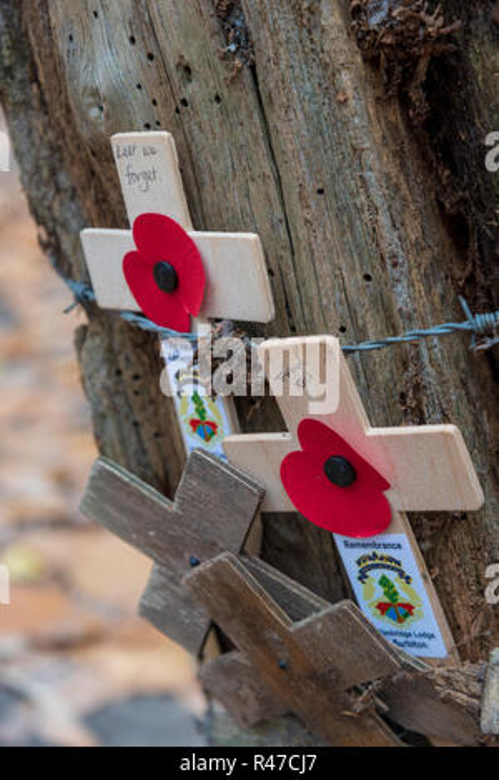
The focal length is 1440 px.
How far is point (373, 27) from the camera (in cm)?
39.5
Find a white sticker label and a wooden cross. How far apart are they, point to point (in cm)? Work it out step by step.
White sticker label: at (393, 592), depth ~ 42.7 cm
Wooden cross: at (218, 263), depth ~ 41.9 cm
Difference in the image plane ~ 11.0 cm
Depth difference = 42.7 - 41.9 = 0.8 cm
Straight-line distance = sqrt(difference in the image plane**2 + depth difference**2) = sqrt(11.0**2 + 0.8**2) = 11.0 cm
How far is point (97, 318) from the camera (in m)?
0.504
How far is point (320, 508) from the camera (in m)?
0.422
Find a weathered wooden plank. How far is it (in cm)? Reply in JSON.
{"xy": [285, 654], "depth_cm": 44.2}
